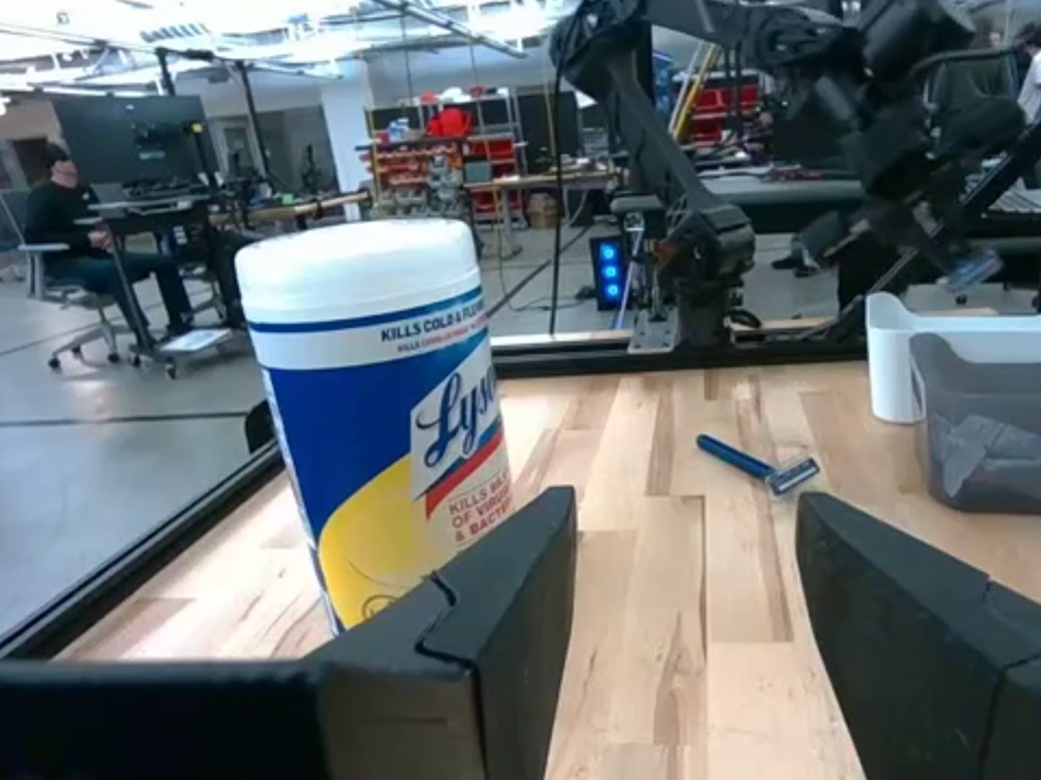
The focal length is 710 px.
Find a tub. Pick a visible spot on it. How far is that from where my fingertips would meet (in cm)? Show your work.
Where the fingertips would meet: at (688, 518), depth ≈ 11.0 cm
Tub: at (390, 411), depth ≈ 28.1 cm
Forward = object depth − fingertip depth = 28.1 − 11.0 = 17.1 cm
Right of the fingertips ≈ -10.3 cm
Down from the fingertips ≈ -1.3 cm
Total distance = √(forward² + right² + down²) = √(17.1² + (-10.3)² + (-1.3)²) = 20.0 cm
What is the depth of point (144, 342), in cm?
333.5
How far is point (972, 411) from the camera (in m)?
0.393
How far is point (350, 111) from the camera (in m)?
3.713
